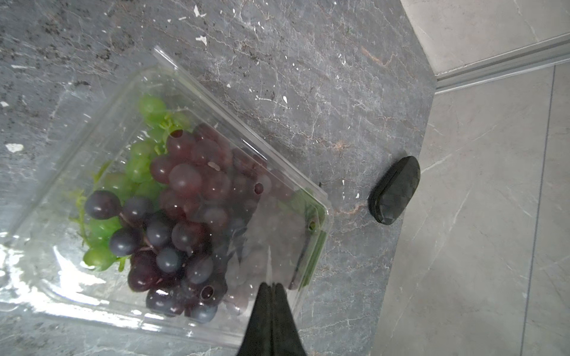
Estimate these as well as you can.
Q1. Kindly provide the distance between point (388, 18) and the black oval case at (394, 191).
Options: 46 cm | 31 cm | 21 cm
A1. 31 cm

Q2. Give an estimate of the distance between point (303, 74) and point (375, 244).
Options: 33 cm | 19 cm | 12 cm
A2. 33 cm

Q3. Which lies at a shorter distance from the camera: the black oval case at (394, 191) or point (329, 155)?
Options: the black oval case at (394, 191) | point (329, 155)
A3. point (329, 155)

